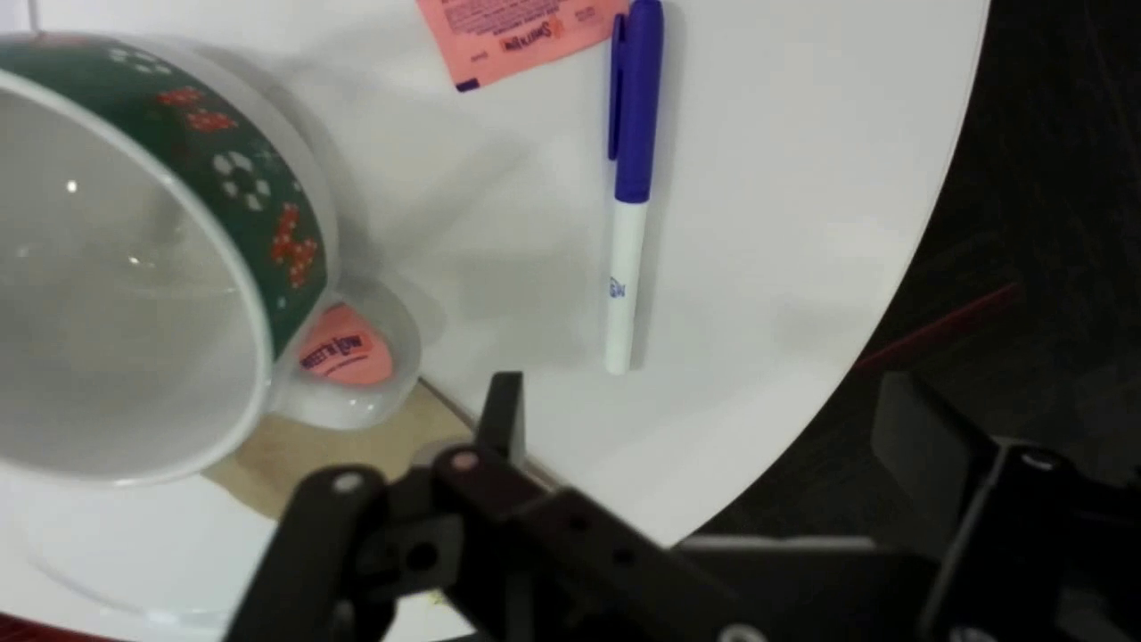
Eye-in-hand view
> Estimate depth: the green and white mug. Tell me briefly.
23.6 centimeters.
